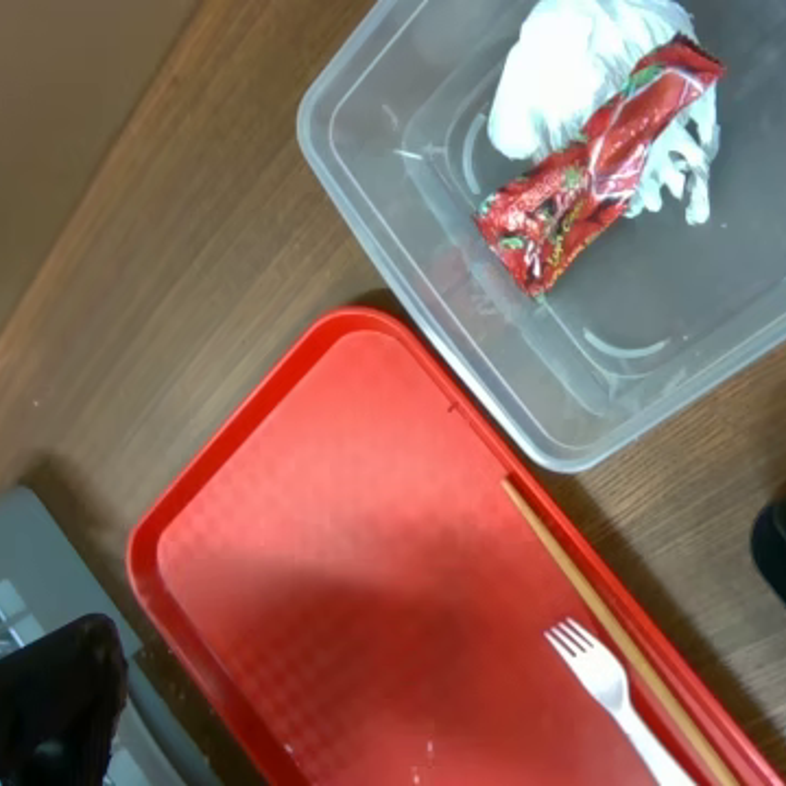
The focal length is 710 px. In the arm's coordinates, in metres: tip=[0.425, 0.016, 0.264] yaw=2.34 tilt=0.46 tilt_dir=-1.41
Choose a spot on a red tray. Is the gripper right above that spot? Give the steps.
Red tray: at (354, 592)
Spot straight below the gripper: (651, 411)
Error right in the picture ≈ -0.186 m
Error up in the picture ≈ -0.149 m
Picture right, in the arm's axes = (cos(yaw), sin(yaw)) = (cos(2.34), sin(2.34)) = (-0.696, 0.718)
Picture up, in the arm's axes = (-sin(yaw), cos(yaw)) = (-0.718, -0.696)
Move = error right * picture right + error up * picture up = -0.186 * (-0.696, 0.718) + (-0.149) * (-0.718, -0.696) = (0.236, -0.030) m
Target = tip + move = (0.425, 0.016) + (0.236, -0.030) = (0.661, -0.014) m
Length of the move = sqrt(0.236^2 + (-0.030)^2) = 0.238 m
Lined up (within 0.02 m)? 0.238 >= 0.02, so no
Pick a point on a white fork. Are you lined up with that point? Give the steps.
White fork: at (597, 669)
Spot straight below the gripper: (651, 411)
Error right in the picture ≈ -0.033 m
Error up in the picture ≈ -0.162 m
Picture right, in the arm's axes = (cos(yaw), sin(yaw)) = (cos(2.34), sin(2.34)) = (-0.696, 0.718)
Picture up, in the arm's axes = (-sin(yaw), cos(yaw)) = (-0.718, -0.696)
Move = error right * picture right + error up * picture up = -0.033 * (-0.696, 0.718) + (-0.162) * (-0.718, -0.696) = (0.139, 0.089) m
Target = tip + move = (0.425, 0.016) + (0.139, 0.089) = (0.564, 0.105) m
Length of the move = sqrt(0.139^2 + 0.089^2) = 0.165 m
Lined up (within 0.02 m)? 0.165 >= 0.02, so no
